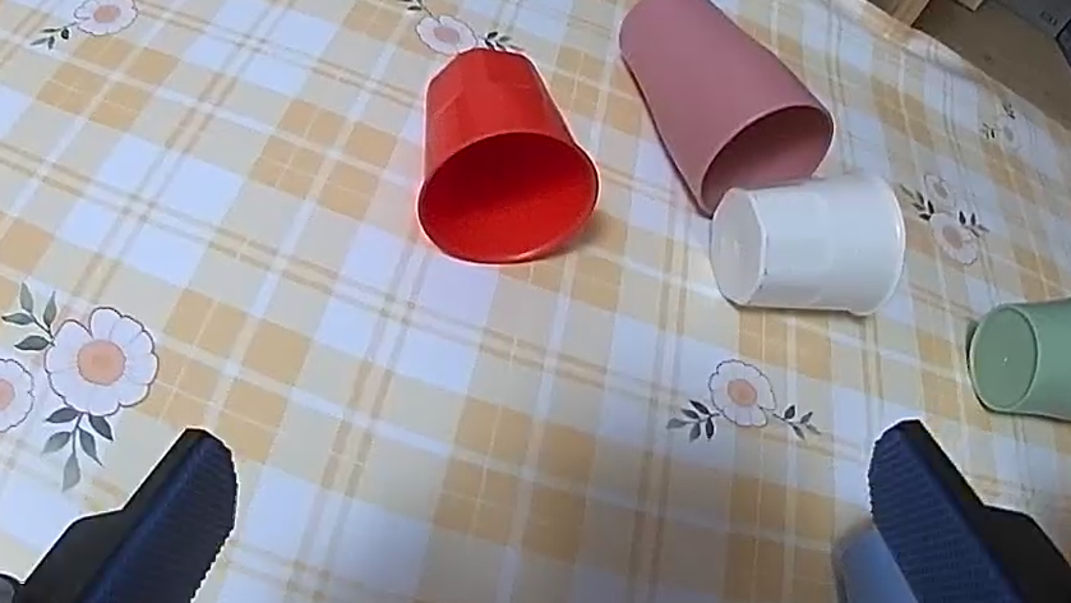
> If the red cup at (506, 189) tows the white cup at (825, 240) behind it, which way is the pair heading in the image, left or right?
left
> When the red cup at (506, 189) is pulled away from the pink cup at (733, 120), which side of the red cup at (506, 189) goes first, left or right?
left
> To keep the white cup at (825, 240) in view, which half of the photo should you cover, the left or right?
left
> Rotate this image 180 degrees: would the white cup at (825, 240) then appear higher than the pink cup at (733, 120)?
yes
